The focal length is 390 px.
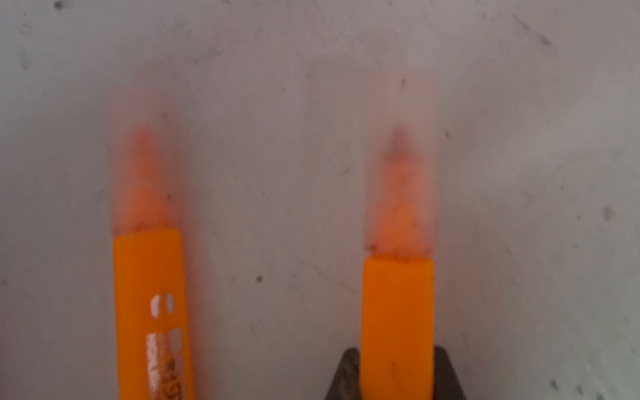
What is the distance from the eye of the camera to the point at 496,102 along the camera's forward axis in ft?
0.326

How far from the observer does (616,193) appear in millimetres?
91

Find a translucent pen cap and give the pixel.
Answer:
(399, 172)

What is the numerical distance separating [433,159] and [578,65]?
0.158 feet

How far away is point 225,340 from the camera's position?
0.369ft

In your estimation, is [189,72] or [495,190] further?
[189,72]

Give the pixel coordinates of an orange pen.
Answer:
(396, 305)

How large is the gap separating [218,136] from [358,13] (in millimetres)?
52

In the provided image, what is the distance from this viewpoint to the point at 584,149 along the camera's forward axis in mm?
93

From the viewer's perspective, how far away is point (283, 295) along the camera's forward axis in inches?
4.32

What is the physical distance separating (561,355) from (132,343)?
103 mm

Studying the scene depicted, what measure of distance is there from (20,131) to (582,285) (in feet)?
0.525

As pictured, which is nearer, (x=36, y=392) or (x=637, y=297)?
(x=637, y=297)

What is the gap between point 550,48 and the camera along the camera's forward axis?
0.317 ft

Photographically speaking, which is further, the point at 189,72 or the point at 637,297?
the point at 189,72

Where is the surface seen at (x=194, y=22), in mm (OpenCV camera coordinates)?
(-36, -50, 120)

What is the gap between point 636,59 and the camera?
0.091 metres

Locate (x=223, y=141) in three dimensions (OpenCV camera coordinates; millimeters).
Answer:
(-26, -16, 115)

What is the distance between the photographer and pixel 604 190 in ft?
0.301
